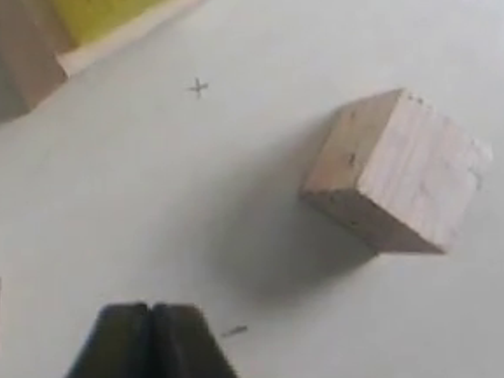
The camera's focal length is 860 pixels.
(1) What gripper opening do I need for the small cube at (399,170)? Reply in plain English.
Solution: The real width of the small cube at (399,170) is roughly 6.4 centimeters.
